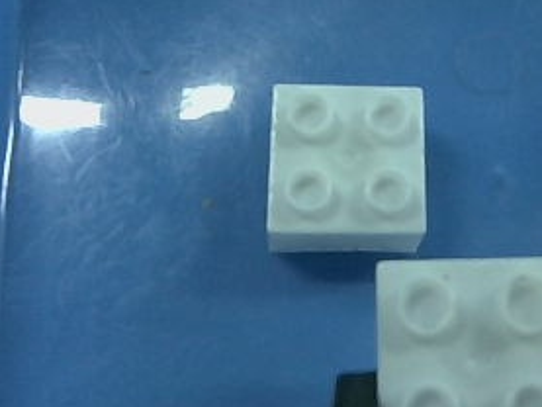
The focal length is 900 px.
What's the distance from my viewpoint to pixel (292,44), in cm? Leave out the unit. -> 21.5
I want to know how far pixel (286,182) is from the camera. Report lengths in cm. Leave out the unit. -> 18.4
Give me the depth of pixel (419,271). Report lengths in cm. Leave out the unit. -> 14.9
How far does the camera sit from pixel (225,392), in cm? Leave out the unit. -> 19.6
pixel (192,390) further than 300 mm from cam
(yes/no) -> No
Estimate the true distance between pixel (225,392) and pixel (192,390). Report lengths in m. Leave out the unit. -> 0.007
